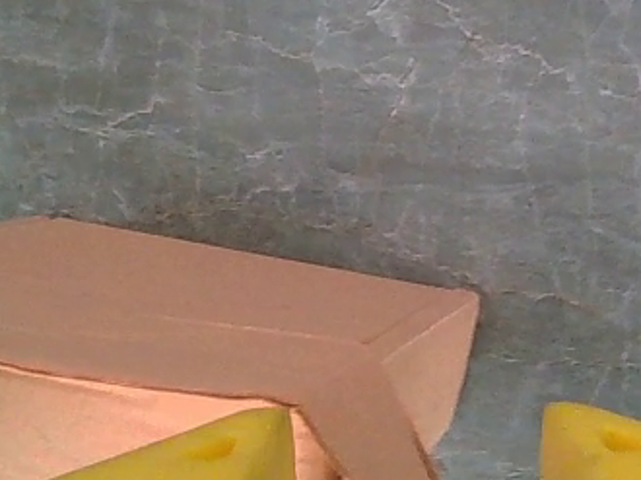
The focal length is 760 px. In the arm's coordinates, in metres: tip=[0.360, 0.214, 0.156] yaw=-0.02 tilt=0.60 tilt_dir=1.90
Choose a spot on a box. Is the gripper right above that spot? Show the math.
Box: pixel (113, 306)
Where the gripper would land: (518, 317)
Gap right in the image ≈ -0.076 m
Gap up in the image ≈ 0.010 m
Image right, in the arm's axes = (cos(yaw), sin(yaw)) = (cos(-0.02), sin(-0.02)) = (1.000, -0.020)
Image up, in the arm's axes = (-sin(yaw), cos(yaw)) = (0.020, 1.000)
Move = gap right · image right + gap up · image up = -0.076 · (1.000, -0.020) + 0.010 · (0.020, 1.000) = (-0.076, 0.012) m
Goal = tip + move = (0.360, 0.214) + (-0.076, 0.012) = (0.284, 0.226) m
Length of the move = √((-0.076)² + 0.012²) = 0.077 m
Lined up (within 0.02 m)? 0.077 ≥ 0.02, so no
